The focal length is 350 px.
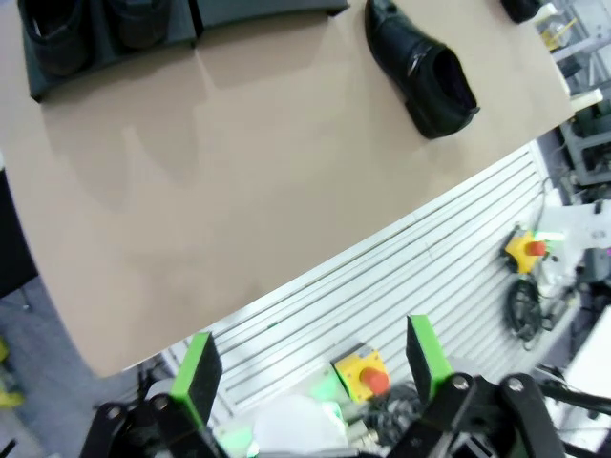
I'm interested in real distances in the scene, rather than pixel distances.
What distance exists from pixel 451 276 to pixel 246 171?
0.497 meters

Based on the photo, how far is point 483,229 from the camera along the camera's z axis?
73.3 cm

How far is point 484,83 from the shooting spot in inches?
23.11

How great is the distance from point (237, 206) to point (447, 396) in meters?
0.366

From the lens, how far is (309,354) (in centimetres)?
58.7

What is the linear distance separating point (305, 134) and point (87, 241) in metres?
0.314

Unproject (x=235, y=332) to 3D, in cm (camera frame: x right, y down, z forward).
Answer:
(-12.0, 16.3, 54.9)

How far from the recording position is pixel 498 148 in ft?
1.921

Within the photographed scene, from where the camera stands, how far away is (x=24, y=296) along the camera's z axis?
1.004 metres

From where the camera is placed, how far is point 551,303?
0.804m

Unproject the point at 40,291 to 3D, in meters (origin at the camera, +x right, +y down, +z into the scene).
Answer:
(-1.022, 0.219, 1.032)

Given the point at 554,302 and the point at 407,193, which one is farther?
the point at 554,302

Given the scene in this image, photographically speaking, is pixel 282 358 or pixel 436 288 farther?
pixel 436 288

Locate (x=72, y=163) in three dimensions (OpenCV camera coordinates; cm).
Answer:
(-29.1, -8.7, 35.2)

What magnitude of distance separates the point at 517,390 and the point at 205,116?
0.429 metres

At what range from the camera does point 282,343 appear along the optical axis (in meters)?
0.572

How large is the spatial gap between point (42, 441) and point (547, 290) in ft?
6.379

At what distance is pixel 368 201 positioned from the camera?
482 mm

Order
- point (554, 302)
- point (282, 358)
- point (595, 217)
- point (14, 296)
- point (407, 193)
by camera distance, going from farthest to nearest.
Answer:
point (14, 296) → point (554, 302) → point (595, 217) → point (282, 358) → point (407, 193)

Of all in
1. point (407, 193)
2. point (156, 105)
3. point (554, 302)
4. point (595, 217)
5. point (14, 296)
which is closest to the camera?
point (156, 105)

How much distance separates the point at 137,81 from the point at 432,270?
0.624 meters

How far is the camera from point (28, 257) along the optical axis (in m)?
0.708
